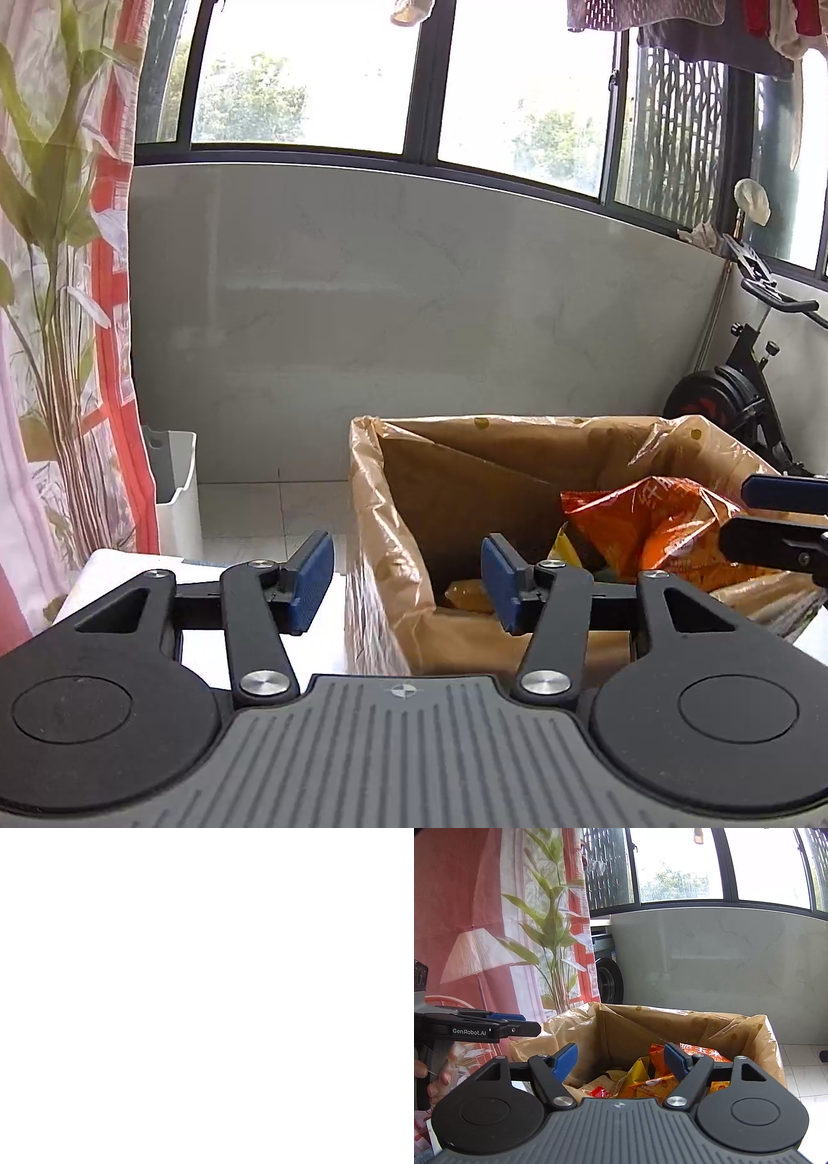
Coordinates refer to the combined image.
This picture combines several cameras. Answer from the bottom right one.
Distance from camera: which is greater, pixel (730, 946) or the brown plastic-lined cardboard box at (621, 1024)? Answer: Pixel (730, 946)
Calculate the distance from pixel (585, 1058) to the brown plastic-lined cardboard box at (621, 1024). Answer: 8.8 centimeters
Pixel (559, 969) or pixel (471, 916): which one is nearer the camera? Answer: Pixel (471, 916)
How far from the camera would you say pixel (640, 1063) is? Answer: 25.8 centimeters
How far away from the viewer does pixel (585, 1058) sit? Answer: 33.2 centimeters
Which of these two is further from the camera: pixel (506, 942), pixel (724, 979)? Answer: Pixel (724, 979)
